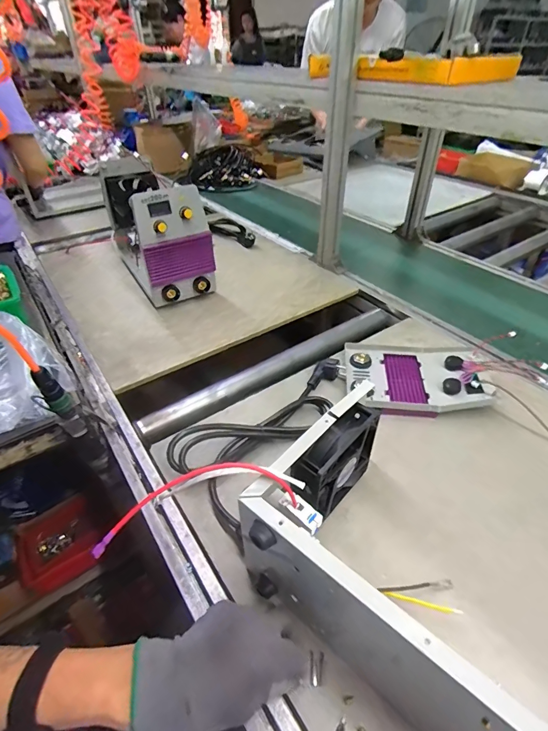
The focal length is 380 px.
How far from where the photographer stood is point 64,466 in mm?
914

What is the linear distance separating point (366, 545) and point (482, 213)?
1.50 m

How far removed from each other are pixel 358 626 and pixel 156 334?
2.037ft

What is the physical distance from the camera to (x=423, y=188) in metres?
1.08

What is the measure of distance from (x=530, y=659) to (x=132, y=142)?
82.92 inches

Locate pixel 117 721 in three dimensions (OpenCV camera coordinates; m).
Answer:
(-0.118, 0.269, 0.288)

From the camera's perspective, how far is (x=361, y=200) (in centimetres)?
151.4

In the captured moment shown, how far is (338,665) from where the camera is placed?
371 mm

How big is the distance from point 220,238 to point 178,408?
703mm

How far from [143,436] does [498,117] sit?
786mm

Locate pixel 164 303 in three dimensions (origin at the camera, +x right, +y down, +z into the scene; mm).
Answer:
(-248, -140, 862)

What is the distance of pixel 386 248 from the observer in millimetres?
1153

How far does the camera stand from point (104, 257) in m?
1.05

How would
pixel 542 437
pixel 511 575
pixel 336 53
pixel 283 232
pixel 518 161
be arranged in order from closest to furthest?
pixel 511 575, pixel 542 437, pixel 336 53, pixel 283 232, pixel 518 161

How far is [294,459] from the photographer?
1.236 feet

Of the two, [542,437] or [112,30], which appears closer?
[542,437]

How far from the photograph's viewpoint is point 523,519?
0.48 metres

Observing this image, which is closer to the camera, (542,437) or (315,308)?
(542,437)

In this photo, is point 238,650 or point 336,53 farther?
point 336,53

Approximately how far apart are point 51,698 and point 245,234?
3.421ft

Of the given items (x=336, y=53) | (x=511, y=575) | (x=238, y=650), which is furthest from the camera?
(x=336, y=53)

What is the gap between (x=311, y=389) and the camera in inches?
26.26

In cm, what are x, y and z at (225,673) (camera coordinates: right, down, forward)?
(-4.0, 25.2, 31.1)
